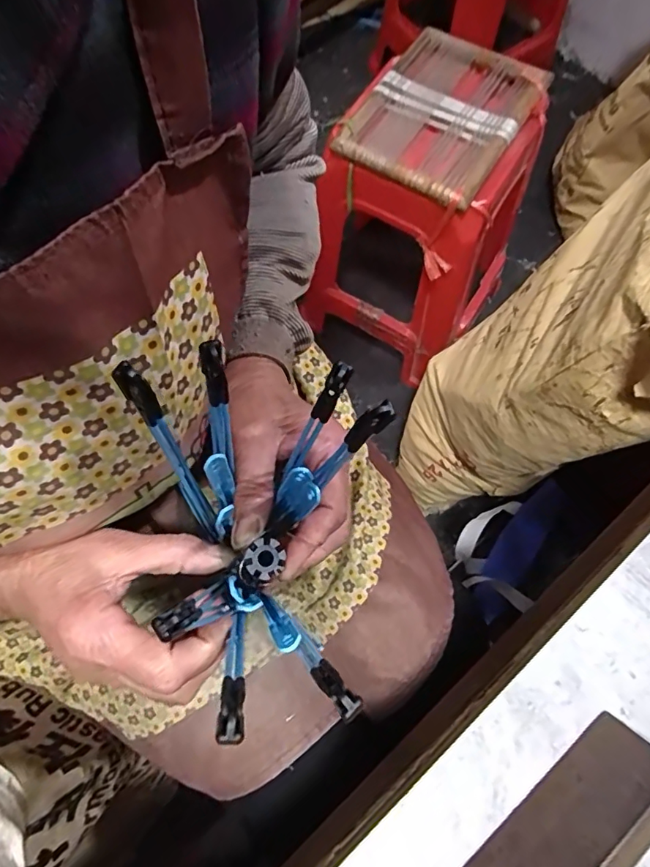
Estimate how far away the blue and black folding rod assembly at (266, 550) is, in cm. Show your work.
Edge pixels: (218, 341), (218, 743)
Actual size ~ 17.7 cm
Size in the image = 743 - 341 = 402 px
Focal length ~ 490 px
Depth = focal length * actual size / size in the image = 490 * 17.7 / 402 = 21.6 cm
